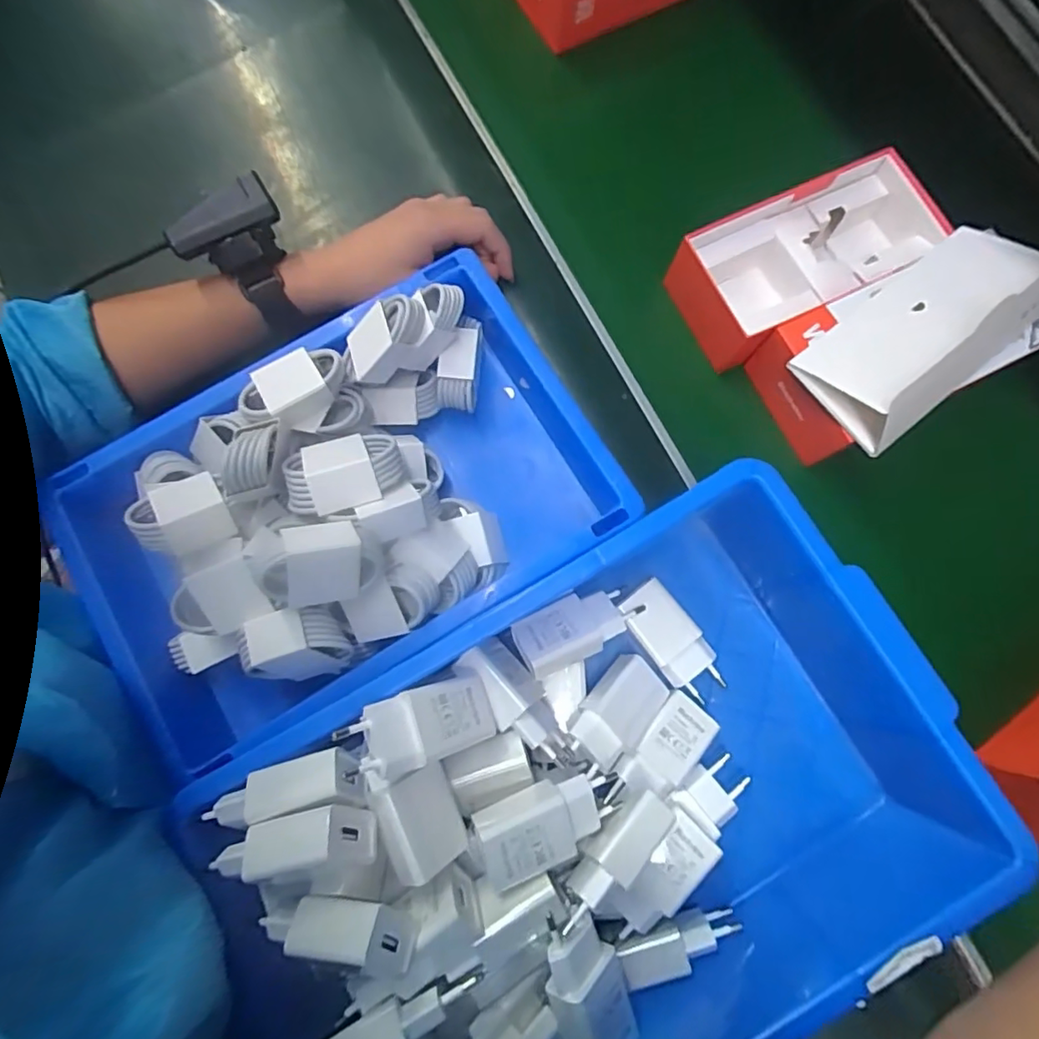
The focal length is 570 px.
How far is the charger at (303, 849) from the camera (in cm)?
26.9
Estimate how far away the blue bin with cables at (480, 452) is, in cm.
34.8
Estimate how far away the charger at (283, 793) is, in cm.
27.4
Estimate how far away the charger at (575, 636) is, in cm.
35.3
